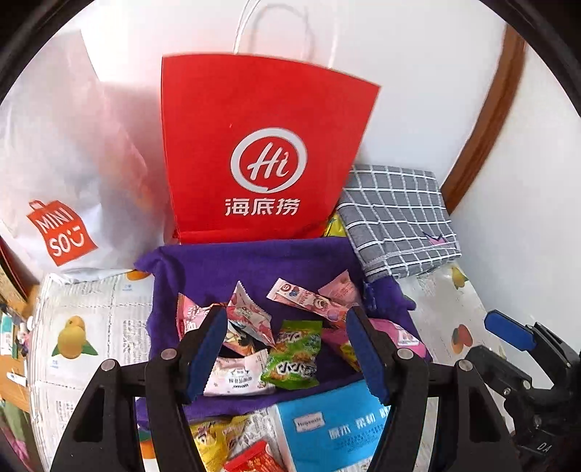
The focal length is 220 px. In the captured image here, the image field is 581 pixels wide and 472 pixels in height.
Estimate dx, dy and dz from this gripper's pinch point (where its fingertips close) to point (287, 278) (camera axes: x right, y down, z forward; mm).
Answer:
(2, 3, 187)

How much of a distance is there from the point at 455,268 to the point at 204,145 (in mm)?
567

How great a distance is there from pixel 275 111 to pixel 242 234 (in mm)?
173

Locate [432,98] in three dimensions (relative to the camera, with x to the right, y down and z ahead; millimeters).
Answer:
(304, -321, 307)

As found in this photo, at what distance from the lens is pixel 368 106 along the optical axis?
0.201 m

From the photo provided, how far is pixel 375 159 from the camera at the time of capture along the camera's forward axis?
415mm

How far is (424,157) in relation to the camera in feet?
1.435

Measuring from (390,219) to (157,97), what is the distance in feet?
1.419

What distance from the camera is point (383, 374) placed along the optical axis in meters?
0.066

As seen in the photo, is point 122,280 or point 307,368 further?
point 122,280

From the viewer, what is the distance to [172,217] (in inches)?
12.06

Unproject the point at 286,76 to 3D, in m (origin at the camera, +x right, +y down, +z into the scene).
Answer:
(0.000, -0.161, 0.158)

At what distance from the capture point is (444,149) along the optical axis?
1.402 ft

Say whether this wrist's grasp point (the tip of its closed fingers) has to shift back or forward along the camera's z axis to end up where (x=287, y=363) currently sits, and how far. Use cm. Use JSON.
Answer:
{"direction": "forward", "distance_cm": 7.7}

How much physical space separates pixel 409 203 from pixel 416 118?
0.192m

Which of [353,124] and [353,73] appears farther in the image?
[353,73]

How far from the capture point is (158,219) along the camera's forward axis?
0.268 meters

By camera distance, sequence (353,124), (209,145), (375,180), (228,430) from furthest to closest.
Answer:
(375,180)
(353,124)
(209,145)
(228,430)

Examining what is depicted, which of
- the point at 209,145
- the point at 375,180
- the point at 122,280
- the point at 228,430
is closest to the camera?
the point at 228,430

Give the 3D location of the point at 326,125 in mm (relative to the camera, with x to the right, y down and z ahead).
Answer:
(43, -136, 210)

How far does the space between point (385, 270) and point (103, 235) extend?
374 mm

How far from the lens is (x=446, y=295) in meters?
0.367

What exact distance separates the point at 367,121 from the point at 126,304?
384 mm

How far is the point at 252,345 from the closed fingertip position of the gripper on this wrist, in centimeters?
11.1

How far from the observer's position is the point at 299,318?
0.922 feet

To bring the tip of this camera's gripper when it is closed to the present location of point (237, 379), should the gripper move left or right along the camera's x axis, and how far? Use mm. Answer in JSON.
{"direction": "left", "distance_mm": 49}
